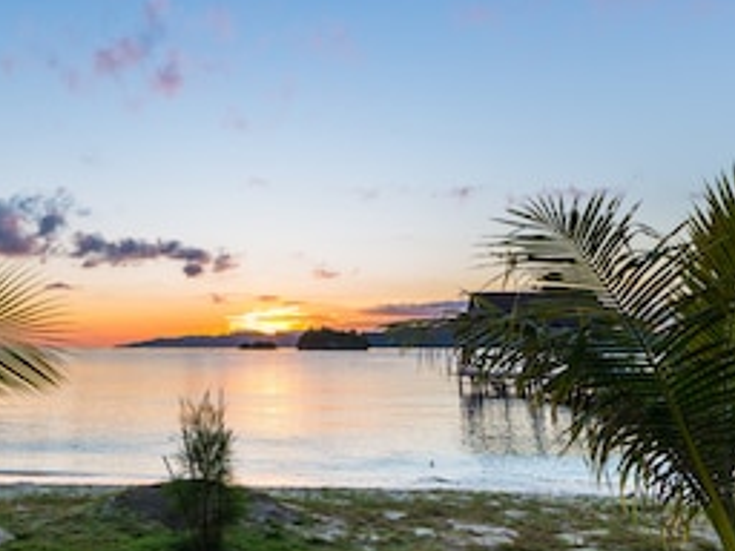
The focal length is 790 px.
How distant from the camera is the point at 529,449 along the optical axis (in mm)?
28303

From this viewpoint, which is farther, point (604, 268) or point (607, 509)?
point (607, 509)

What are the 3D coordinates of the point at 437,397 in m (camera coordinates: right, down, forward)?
(3.97, 7.66, 54.67)

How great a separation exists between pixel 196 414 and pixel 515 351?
3.62 metres

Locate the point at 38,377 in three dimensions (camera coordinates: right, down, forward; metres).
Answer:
(-2.17, 0.68, 4.99)

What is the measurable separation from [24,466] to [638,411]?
20.0 m

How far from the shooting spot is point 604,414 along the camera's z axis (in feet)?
17.3

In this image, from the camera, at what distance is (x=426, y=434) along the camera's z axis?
1287 inches

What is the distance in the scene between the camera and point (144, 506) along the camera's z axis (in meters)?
9.11

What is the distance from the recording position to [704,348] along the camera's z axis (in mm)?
4948

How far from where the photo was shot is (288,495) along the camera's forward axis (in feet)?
40.7

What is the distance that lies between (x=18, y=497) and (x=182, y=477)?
4.56 meters

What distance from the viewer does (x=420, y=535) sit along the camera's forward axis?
9799mm

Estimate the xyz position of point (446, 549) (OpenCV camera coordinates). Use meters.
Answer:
(0.71, 2.83, 9.05)

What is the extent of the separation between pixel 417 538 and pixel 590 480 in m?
11.3

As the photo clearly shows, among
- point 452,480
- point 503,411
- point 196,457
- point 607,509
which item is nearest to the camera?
point 196,457

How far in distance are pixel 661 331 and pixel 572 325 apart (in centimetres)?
48

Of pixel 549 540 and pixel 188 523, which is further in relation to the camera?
pixel 549 540

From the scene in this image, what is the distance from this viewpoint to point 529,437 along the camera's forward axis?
32547 mm

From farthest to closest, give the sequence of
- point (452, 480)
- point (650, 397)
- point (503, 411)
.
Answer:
point (503, 411), point (452, 480), point (650, 397)

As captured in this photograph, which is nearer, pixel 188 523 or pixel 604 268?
pixel 604 268

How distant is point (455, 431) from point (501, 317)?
95.6ft

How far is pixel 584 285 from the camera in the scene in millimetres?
5205
